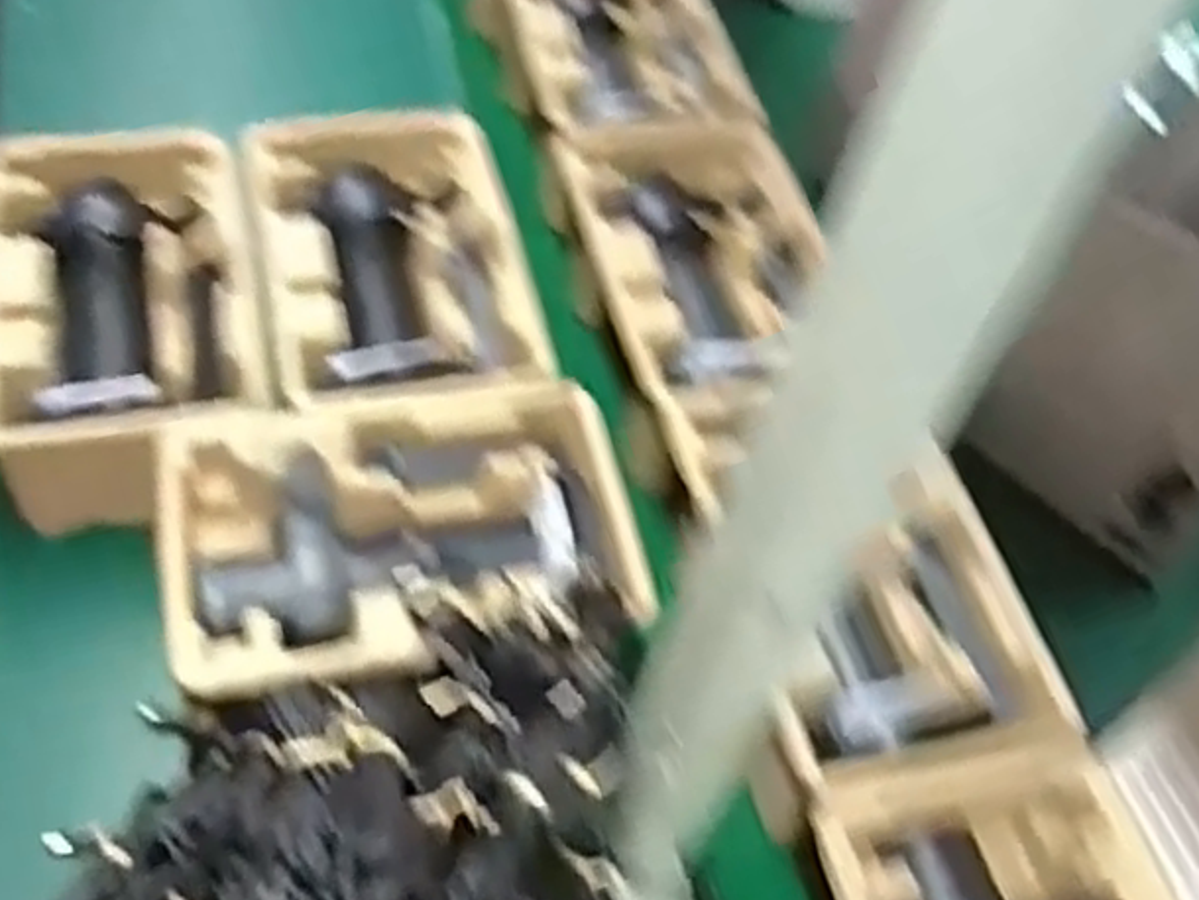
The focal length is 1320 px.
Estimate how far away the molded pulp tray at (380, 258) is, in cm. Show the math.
Opposite edges: (371, 111), (418, 395)
Real span ≈ 17.1 cm
Span in the image = √((418 - 371)² + (395 - 111)²) = 288 px
Distance = focal length × real span / span in the image = 1320 × 17.1 / 288 = 78.4 cm
